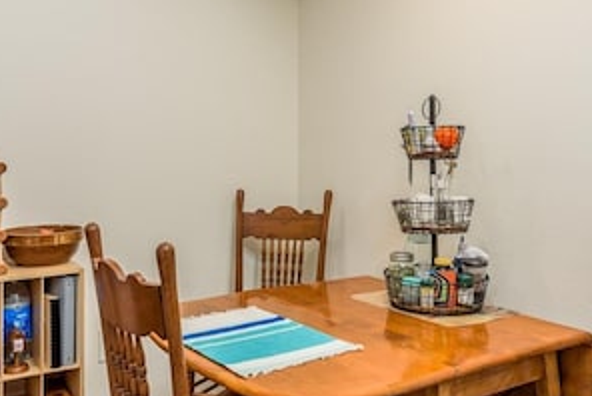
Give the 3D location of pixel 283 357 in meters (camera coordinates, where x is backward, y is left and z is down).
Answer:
(-1.60, 0.03, 0.39)

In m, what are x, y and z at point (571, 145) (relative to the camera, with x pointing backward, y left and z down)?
(-1.99, -0.87, -0.17)

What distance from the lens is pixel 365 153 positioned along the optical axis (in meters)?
2.86

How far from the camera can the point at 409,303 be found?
6.74 ft

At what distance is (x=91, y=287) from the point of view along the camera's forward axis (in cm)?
279

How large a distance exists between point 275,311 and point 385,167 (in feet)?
3.17

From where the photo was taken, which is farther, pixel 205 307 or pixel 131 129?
pixel 131 129

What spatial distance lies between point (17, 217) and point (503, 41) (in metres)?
1.98

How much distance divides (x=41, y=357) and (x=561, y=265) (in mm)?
1829

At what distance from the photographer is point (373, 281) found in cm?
258

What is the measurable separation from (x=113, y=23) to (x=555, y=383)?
220cm

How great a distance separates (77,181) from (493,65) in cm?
174

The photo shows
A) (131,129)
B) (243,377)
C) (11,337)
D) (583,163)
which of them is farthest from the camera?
(131,129)

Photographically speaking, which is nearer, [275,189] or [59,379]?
[59,379]

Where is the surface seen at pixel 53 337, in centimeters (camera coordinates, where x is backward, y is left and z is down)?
(-234, 88, 50)

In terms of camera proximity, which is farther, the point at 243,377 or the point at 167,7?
the point at 167,7

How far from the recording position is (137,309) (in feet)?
4.70

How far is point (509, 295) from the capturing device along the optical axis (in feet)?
7.28

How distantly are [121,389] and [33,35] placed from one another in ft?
5.23

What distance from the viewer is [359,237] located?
115 inches

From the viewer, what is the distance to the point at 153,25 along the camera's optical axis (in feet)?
9.29

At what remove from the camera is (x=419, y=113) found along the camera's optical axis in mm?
2544

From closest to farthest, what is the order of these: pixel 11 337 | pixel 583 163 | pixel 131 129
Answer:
pixel 583 163 < pixel 11 337 < pixel 131 129
